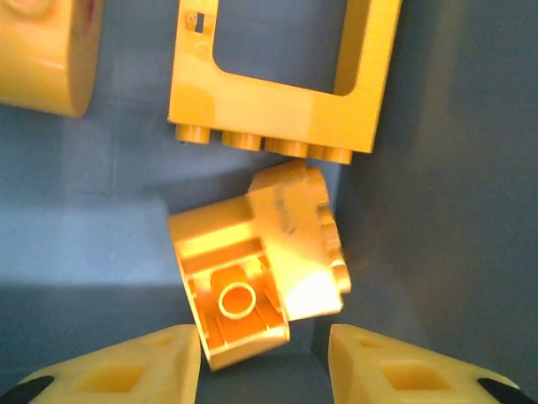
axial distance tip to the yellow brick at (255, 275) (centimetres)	3.5
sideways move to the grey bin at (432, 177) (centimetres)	right 4.9
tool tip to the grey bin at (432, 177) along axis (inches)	1.1
